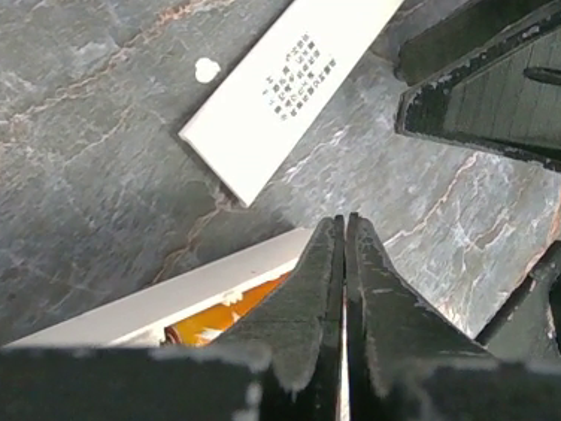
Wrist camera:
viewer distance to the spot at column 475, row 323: 265 millimeters
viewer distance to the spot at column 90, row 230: 155 millimeters
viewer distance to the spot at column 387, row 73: 210 millimeters
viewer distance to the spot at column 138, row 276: 164 millimeters
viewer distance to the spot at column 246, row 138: 177 millimeters
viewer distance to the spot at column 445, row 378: 33 millimeters
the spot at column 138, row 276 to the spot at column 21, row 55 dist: 58 millimeters
